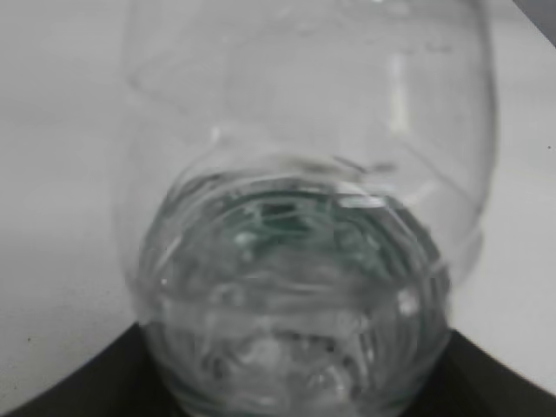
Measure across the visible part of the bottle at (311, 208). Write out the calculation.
Real span ≈ 20.5 cm
Edge pixels: (115, 208), (482, 208)
Span in the image = 482 - 115 = 367 px
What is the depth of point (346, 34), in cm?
42.6
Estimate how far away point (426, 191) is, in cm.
26.7
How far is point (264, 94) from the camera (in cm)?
34.6
